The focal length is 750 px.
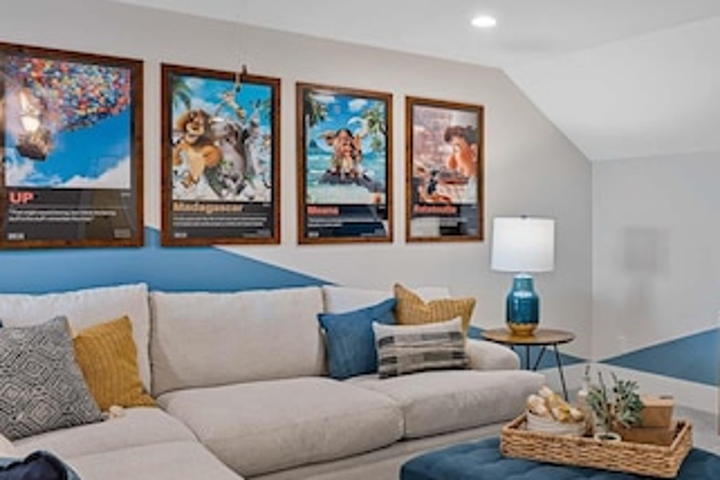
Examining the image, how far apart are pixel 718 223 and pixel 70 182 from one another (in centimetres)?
386

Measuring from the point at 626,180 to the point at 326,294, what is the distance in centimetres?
255

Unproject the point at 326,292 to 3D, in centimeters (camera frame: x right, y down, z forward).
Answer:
(-17, 30, 433)

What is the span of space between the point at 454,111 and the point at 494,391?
2.16 metres

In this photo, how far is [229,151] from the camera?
4407 mm

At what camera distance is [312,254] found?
4.67 metres

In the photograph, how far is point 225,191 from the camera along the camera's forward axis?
14.4 feet

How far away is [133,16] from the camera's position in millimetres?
4176

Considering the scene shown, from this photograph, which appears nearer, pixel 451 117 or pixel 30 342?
pixel 30 342

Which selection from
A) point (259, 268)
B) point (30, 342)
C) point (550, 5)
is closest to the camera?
point (30, 342)

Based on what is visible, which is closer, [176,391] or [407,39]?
[176,391]

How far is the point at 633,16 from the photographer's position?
3.91 m

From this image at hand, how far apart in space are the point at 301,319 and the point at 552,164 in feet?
8.17

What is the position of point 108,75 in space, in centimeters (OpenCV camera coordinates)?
(-125, -84, 412)

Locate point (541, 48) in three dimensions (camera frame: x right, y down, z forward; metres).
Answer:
(1.15, -1.21, 4.67)

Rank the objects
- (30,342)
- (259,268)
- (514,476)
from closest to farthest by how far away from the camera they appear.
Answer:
(514,476) < (30,342) < (259,268)

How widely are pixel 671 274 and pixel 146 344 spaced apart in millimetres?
3443

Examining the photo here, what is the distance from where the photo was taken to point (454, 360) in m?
3.98

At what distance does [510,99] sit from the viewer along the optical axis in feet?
17.6

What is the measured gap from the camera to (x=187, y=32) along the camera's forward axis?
4.31m

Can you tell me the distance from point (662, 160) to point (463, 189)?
4.76ft

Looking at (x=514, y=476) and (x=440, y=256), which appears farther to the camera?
(x=440, y=256)

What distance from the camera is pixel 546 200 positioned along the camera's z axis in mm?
5521
